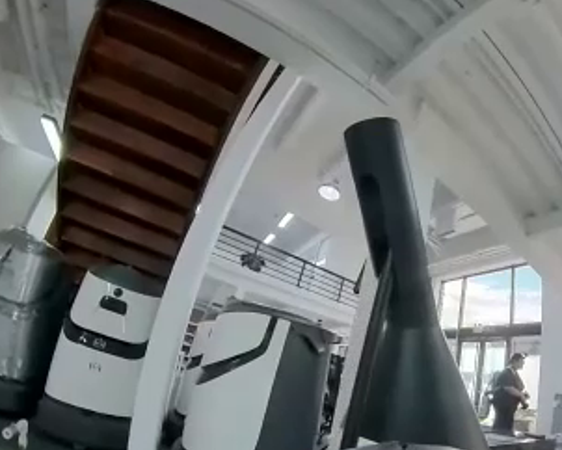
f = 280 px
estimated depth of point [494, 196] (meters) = 1.92
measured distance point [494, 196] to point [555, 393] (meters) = 4.61
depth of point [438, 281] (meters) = 6.58
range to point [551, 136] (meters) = 1.40
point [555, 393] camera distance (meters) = 2.78
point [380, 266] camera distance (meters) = 0.20
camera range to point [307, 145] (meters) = 6.15
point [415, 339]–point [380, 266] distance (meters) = 0.06
